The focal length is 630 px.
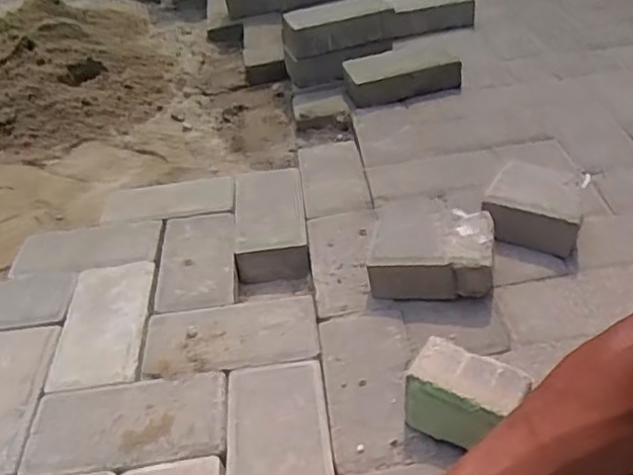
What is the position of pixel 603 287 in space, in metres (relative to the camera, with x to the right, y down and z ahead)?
(0.342, 0.060, 0.749)

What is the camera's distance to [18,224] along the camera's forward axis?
1.031 m

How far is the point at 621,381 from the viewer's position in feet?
1.274

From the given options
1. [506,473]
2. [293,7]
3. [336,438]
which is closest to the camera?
[506,473]

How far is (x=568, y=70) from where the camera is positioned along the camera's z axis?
1163mm

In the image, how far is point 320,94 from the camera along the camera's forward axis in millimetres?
1169

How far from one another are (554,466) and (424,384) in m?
0.192

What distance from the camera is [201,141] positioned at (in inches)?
47.45

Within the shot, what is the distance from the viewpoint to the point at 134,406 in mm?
663

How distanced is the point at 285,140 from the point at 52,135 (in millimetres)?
469

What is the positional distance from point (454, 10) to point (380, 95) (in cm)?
31.7

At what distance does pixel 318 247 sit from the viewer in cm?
85.0

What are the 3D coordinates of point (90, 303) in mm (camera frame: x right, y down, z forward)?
(-285, 83, 792)

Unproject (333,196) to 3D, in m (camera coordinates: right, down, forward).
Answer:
(0.025, -0.060, 0.925)

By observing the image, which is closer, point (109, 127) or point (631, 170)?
point (631, 170)

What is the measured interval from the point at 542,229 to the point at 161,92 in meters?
0.895

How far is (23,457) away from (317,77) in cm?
81.2

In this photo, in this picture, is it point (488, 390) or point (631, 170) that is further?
point (631, 170)

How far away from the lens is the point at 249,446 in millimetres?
612

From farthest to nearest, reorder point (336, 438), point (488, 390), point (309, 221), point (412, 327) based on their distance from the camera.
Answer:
1. point (309, 221)
2. point (412, 327)
3. point (336, 438)
4. point (488, 390)

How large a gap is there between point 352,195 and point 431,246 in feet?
0.739

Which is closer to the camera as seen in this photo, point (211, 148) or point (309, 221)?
point (309, 221)

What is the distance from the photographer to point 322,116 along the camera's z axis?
44.84 inches
